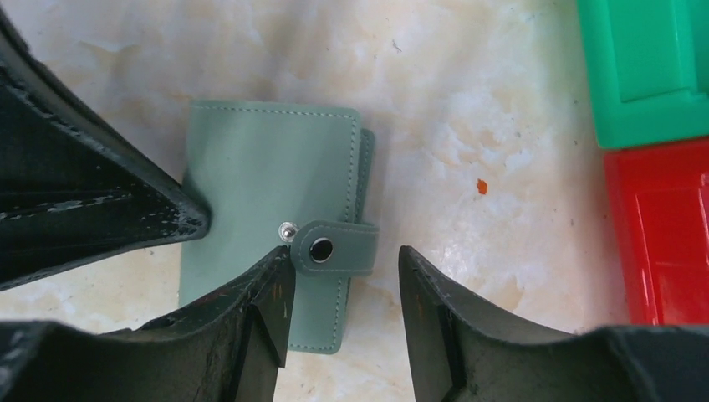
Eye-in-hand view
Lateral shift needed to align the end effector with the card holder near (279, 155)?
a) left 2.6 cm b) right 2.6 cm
a)
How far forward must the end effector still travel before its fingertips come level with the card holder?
2.7 cm
